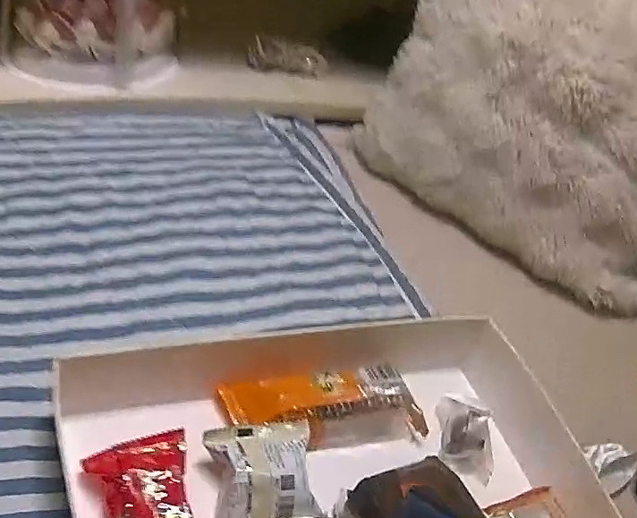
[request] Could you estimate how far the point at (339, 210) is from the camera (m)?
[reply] 0.619 m
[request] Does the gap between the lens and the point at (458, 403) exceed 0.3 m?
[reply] yes
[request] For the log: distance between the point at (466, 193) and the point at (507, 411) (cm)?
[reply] 26.8 cm
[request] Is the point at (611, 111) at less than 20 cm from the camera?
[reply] no
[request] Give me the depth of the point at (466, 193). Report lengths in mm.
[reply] 683 mm
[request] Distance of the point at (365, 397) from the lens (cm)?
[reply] 42.9 cm
